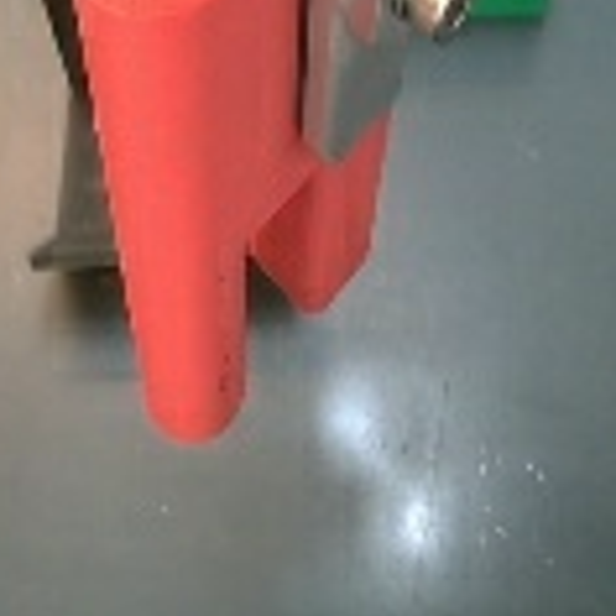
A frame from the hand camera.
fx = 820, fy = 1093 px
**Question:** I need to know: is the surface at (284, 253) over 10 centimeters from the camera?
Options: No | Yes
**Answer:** Yes

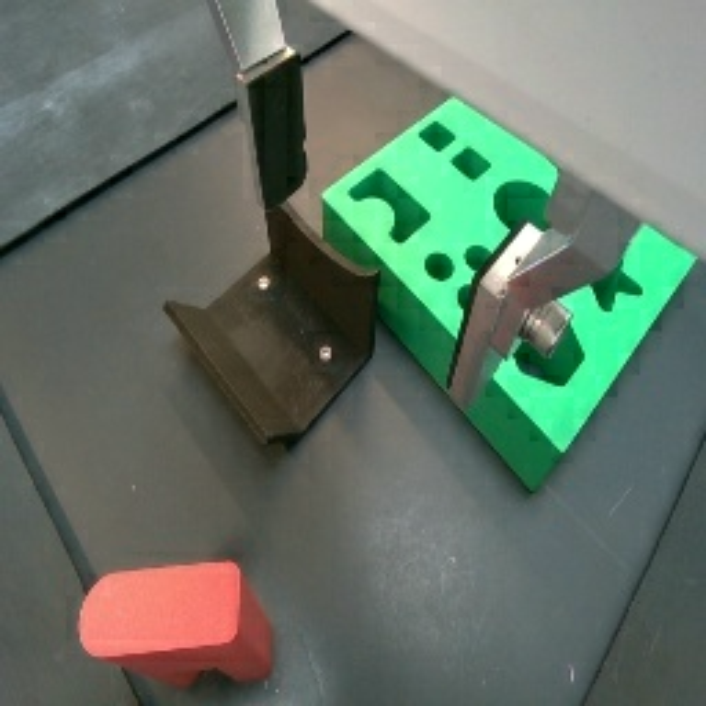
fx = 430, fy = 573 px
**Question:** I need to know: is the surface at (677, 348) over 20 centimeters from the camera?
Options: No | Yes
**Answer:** Yes

